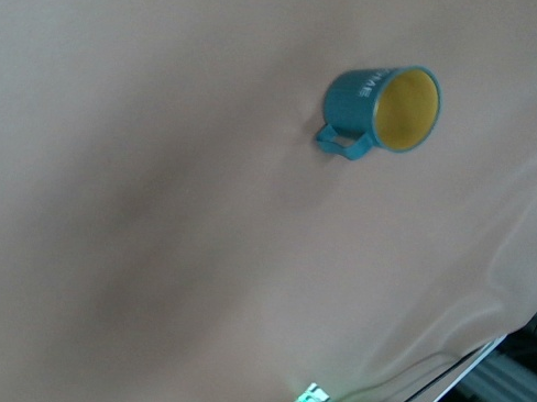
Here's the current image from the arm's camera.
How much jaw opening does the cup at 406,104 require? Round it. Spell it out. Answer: eight centimetres
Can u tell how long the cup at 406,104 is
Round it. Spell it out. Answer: twelve centimetres
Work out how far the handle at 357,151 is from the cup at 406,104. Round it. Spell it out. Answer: eight centimetres
